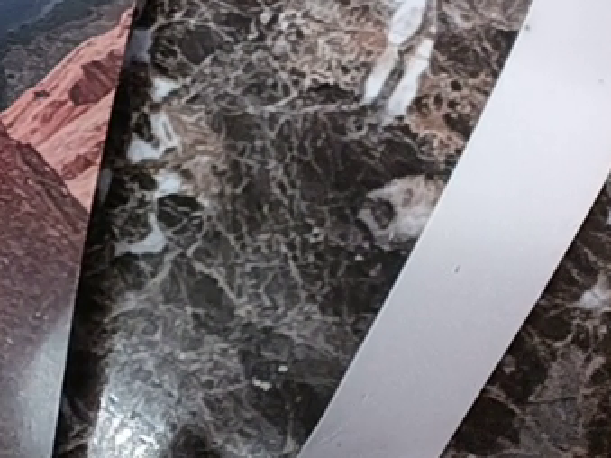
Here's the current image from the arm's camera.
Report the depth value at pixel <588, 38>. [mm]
Estimated at 98 millimeters.
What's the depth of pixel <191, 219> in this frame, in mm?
About 116 millimeters from the camera.
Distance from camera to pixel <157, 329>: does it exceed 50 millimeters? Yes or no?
Yes.
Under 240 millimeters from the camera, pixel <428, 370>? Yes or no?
Yes.
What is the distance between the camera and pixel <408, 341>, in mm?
Close to 103 millimeters.
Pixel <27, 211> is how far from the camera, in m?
0.118 meters, roughly.
